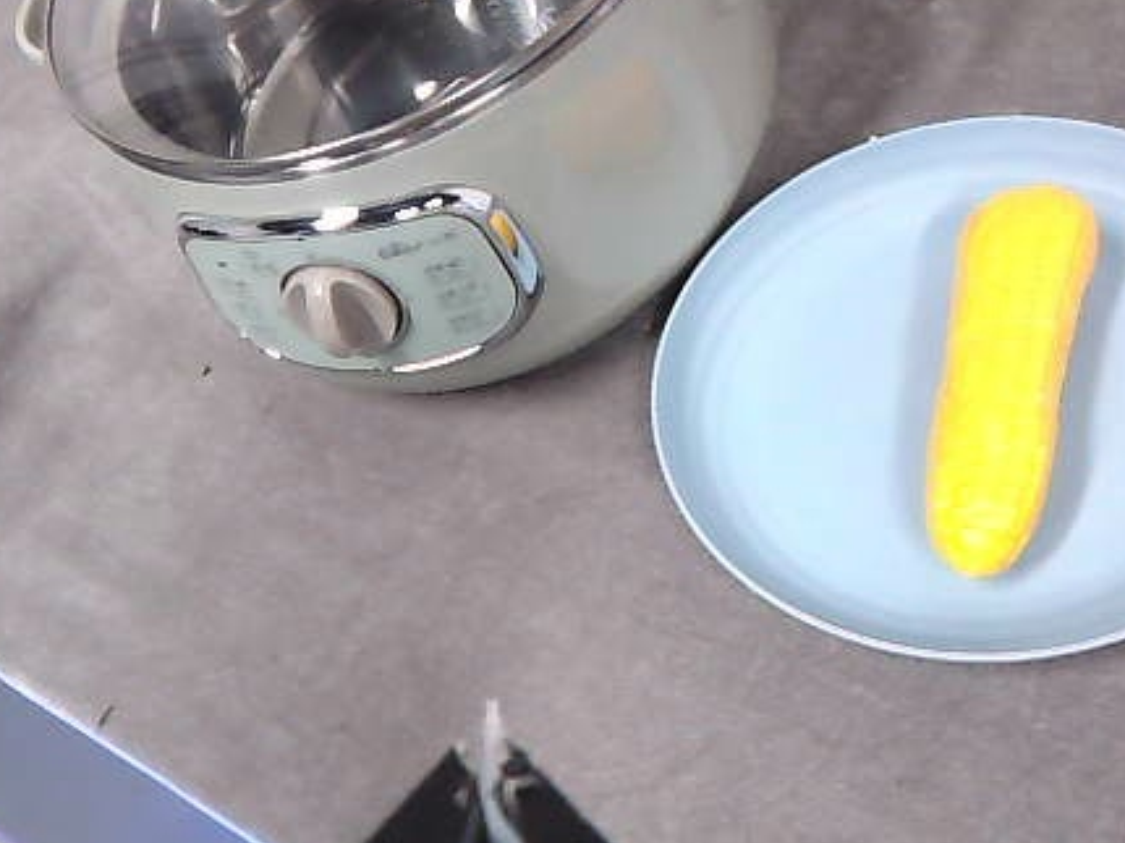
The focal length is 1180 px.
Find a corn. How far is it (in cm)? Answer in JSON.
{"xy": [1016, 367], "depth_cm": 35.1}
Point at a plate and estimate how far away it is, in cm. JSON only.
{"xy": [780, 422], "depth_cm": 40.6}
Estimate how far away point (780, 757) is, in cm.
35.7
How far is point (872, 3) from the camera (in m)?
0.483
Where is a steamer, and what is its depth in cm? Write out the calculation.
Location: (623, 158)
Endpoints: (116, 157), (752, 157)
Span in pixels = 752 - 116 = 636 px
True span ~ 21.6 cm
Depth = focal length * true span / span in pixels = 1180 * 21.6 / 636 = 40.1 cm
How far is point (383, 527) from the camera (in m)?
0.443
